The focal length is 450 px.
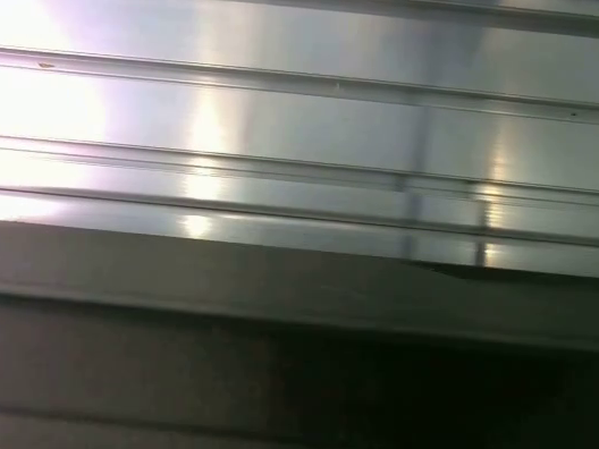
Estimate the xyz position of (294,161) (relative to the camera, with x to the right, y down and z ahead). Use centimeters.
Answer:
(-0.2, -2.9, 21.2)

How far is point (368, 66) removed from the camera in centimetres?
21.0

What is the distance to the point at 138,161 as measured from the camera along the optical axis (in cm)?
21.7

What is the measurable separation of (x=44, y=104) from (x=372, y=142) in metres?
0.156

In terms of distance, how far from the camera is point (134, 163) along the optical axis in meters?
0.217

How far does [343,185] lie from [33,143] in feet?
0.486

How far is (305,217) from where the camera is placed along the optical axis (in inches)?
8.41

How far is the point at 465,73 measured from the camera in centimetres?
20.8

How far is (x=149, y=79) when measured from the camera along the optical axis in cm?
21.6

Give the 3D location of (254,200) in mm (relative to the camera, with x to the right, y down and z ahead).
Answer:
(-21, -11, 213)

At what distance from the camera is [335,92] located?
0.212 m

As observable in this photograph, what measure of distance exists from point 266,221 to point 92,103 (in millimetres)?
99

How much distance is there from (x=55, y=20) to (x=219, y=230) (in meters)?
0.125

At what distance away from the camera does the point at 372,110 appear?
0.211m

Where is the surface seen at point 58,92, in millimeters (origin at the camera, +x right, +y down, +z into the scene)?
(-114, -62, 218)

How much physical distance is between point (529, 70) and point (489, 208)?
6.7cm

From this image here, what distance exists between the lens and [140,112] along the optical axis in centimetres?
21.6

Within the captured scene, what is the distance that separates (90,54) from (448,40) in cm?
16.8
